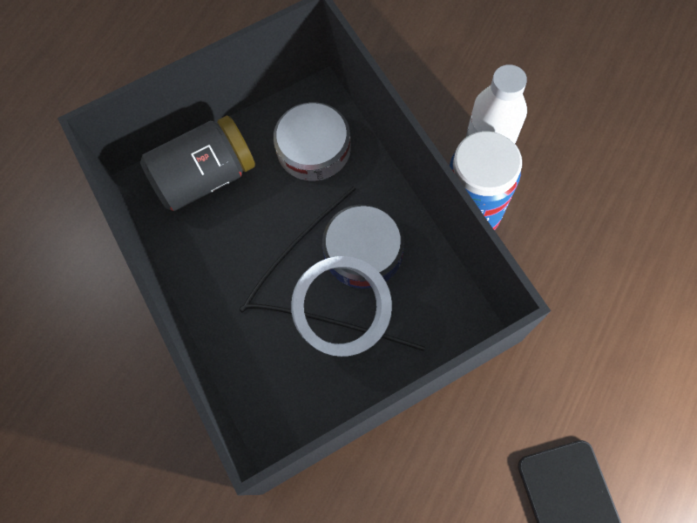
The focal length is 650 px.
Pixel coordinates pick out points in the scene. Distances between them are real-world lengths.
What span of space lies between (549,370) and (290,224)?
31.2 centimetres

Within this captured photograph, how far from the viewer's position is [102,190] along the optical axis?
621 millimetres

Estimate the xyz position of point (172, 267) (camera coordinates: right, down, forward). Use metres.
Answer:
(-0.191, 0.006, 0.707)

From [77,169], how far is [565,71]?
585mm

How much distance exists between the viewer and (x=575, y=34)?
0.791m

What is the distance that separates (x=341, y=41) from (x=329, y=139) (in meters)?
0.103

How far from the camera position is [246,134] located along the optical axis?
758 millimetres

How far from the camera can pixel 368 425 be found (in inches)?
23.25

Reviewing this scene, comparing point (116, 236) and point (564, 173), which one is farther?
point (564, 173)

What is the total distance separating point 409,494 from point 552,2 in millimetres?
607

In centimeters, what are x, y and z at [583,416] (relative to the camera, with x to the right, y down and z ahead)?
(23.1, 15.2, 64.2)

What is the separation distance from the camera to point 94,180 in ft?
2.013

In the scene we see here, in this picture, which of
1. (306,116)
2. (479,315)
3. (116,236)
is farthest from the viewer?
(306,116)

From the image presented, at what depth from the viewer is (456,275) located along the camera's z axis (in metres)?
0.692

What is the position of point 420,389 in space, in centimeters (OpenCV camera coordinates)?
(6.0, 10.7, 54.7)

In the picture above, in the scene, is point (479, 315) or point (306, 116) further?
point (306, 116)

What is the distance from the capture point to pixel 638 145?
738 mm

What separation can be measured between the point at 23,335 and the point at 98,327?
0.079 metres

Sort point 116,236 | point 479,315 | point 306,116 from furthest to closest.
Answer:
point 306,116
point 479,315
point 116,236

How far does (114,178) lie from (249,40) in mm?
224

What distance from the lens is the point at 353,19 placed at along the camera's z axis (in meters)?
0.811

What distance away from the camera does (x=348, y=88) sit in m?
0.757
